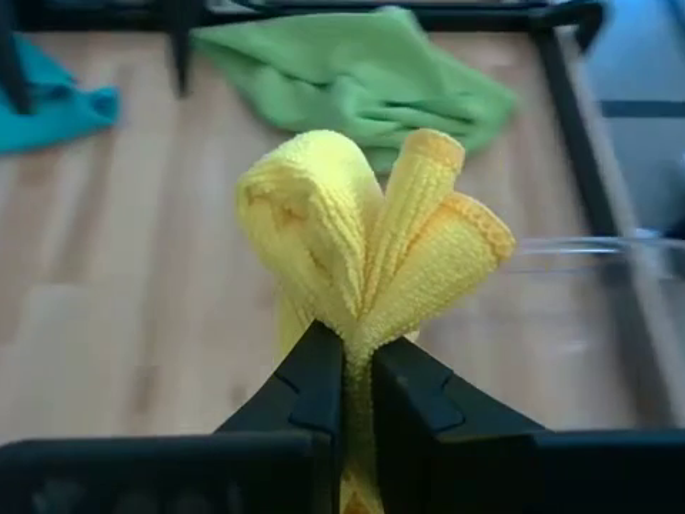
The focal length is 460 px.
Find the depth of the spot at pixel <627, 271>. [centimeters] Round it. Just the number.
38
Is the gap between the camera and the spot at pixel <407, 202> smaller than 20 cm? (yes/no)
Yes.
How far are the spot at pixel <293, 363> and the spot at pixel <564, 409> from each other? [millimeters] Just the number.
322
